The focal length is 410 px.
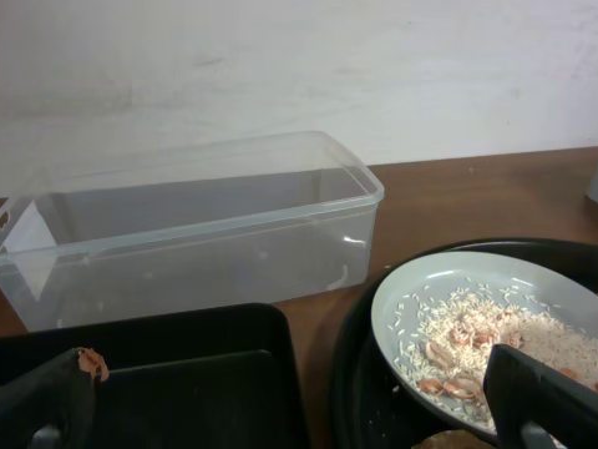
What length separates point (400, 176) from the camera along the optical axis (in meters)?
0.596

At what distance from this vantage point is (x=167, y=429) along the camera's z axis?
0.260 m

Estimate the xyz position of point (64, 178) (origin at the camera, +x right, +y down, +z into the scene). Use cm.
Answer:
(-25.5, -4.9, 43.3)

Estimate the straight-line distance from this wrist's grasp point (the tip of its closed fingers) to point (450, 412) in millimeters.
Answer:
194

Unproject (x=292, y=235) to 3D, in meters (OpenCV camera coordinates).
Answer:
(-0.006, 0.008, 0.322)

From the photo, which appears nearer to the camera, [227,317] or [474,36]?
[227,317]

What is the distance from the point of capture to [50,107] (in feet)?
1.752

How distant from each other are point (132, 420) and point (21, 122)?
468mm

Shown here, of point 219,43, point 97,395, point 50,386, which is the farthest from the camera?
point 219,43

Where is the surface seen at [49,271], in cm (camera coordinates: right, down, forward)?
(-17.9, 3.3, 28.4)

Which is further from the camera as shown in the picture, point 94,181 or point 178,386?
point 94,181

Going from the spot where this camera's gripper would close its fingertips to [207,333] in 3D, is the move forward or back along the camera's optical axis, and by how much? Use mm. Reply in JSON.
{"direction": "forward", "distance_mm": 201}

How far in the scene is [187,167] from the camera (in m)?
0.464

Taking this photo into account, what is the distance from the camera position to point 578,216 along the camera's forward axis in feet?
1.572

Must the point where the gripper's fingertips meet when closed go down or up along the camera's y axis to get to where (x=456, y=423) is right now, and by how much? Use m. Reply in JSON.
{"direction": "down", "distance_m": 0.083}

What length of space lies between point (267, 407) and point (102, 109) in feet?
1.515

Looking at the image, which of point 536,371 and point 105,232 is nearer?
point 536,371

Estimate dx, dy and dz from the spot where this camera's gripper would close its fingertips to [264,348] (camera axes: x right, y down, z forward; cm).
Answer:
(-2.3, 5.9, 20.9)

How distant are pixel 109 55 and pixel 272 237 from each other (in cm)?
37.3

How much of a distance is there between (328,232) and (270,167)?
0.178m

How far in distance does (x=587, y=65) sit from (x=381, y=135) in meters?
0.317

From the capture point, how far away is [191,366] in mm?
302

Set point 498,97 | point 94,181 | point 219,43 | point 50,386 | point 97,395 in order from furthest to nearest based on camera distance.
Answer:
1. point 498,97
2. point 219,43
3. point 94,181
4. point 97,395
5. point 50,386

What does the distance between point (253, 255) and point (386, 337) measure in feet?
0.398

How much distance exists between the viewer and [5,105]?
1.723ft

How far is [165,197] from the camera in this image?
0.472 metres

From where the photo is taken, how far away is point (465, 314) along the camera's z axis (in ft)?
1.088
